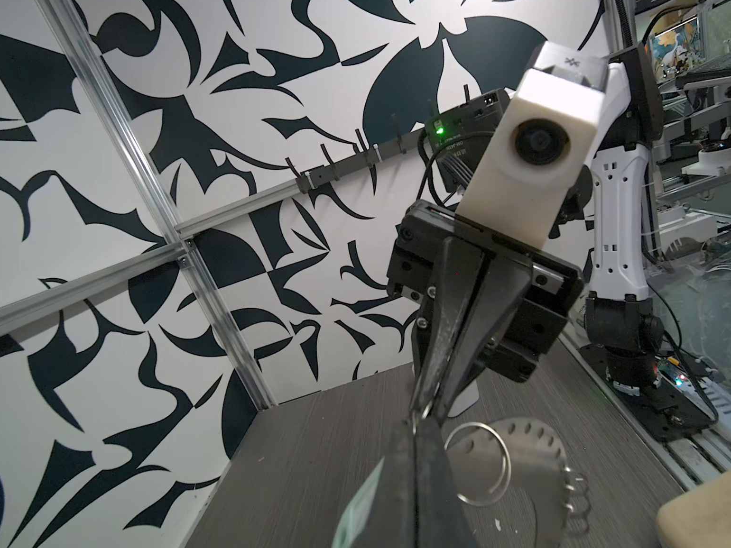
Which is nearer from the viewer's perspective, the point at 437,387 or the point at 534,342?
the point at 437,387

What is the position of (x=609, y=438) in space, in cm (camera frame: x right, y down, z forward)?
(33.1, 20.9, 39.6)

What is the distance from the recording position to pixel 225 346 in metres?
0.847

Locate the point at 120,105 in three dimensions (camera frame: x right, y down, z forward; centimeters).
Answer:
(-49.4, -32.5, 72.1)

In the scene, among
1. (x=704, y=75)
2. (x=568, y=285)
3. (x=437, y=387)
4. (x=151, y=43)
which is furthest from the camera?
(x=151, y=43)

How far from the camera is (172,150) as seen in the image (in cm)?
74.2

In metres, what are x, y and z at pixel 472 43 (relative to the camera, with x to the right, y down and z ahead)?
(0.218, -0.436, 0.599)

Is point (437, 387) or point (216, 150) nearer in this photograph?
point (437, 387)

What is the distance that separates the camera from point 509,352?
16.9 centimetres

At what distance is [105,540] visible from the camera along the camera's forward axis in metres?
0.527

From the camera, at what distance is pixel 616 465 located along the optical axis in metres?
0.365

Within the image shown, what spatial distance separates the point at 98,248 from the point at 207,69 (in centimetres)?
37.8

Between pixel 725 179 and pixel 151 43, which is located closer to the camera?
pixel 151 43

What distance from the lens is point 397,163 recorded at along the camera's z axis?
68.7 centimetres

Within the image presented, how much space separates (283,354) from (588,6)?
994 mm

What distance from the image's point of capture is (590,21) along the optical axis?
558mm

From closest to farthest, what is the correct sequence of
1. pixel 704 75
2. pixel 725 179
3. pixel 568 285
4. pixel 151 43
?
pixel 568 285, pixel 704 75, pixel 151 43, pixel 725 179

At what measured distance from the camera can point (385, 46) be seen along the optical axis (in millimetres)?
623

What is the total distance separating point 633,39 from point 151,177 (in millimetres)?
1018

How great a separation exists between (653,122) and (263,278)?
2.551ft

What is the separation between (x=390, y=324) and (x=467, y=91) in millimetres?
525

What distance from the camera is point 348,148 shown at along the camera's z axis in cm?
69.1

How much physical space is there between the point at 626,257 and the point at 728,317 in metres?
0.294
